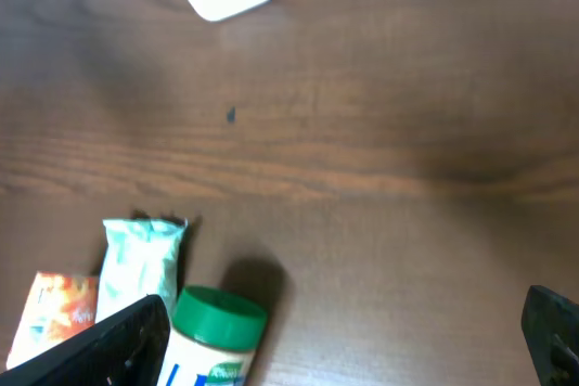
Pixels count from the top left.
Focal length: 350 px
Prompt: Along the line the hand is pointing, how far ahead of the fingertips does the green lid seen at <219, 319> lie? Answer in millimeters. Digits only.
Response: 105

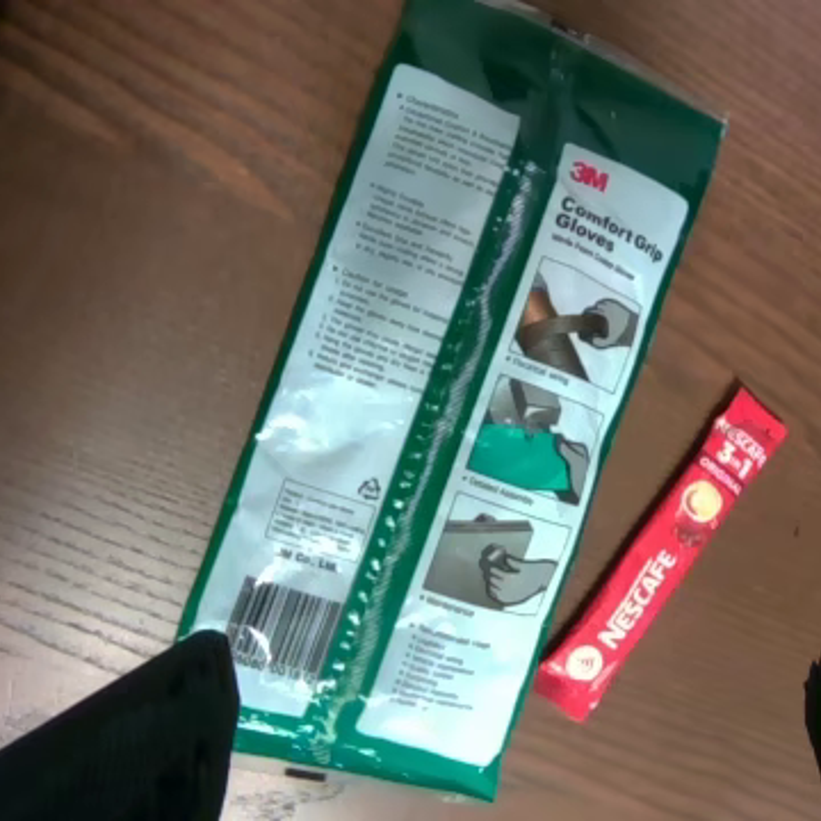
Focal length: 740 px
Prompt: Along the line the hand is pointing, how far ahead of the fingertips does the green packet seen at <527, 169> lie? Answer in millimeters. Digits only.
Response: 223

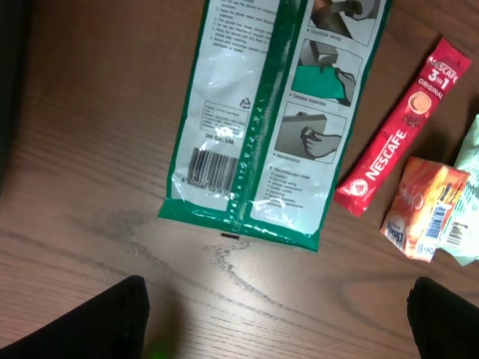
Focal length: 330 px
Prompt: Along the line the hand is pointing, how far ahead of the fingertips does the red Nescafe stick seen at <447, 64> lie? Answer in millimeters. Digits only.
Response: 201

